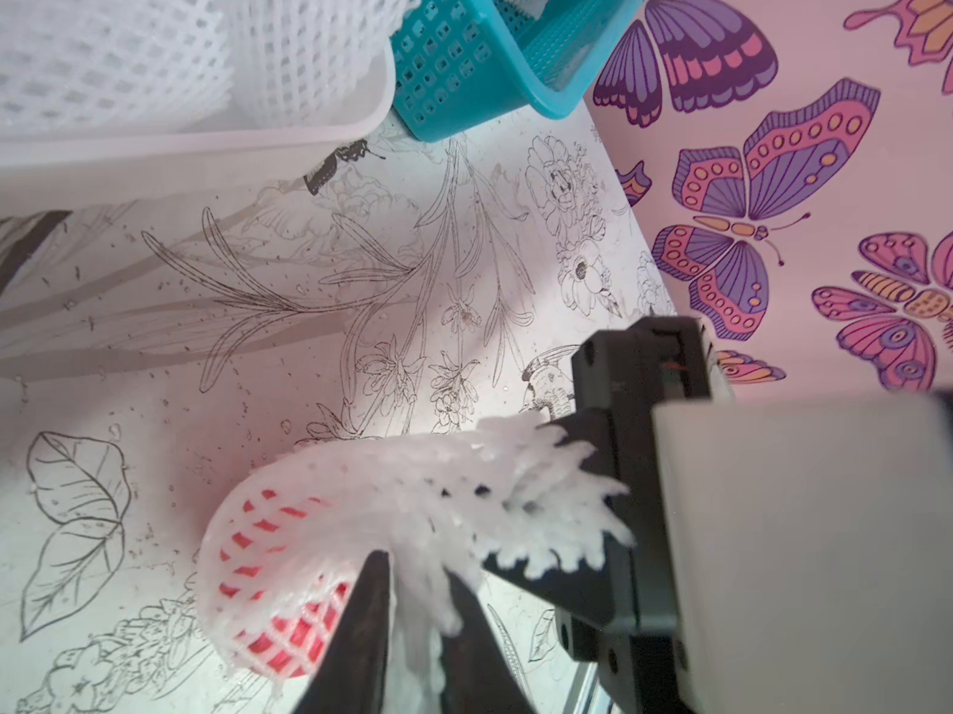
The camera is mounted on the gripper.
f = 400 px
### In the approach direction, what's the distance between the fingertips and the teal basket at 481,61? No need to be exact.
About 0.19 metres, forward only.

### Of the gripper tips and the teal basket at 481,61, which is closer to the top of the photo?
The teal basket at 481,61 is nearer the top of the photo than the gripper tips.

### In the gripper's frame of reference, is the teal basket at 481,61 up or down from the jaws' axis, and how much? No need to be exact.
Move 0.12 metres up.

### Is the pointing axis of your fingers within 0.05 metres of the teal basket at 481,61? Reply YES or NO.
NO

